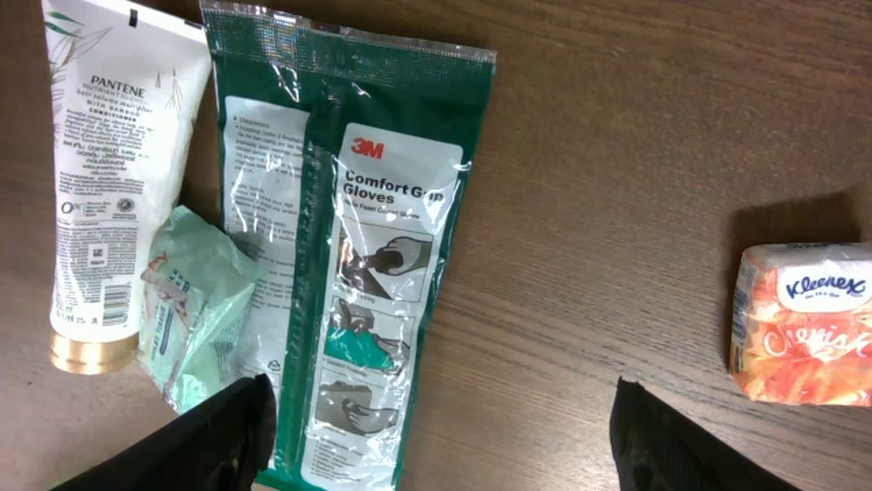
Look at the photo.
Prompt: How far does the hand need to go straight ahead to be even with the teal packet at [200, 274] in meters?
Response: 0.138 m

Prompt: how much do we shift the wrist sideways to center the fingers on the teal packet at [200, 274]
[meters]
Response: 0.127 m left

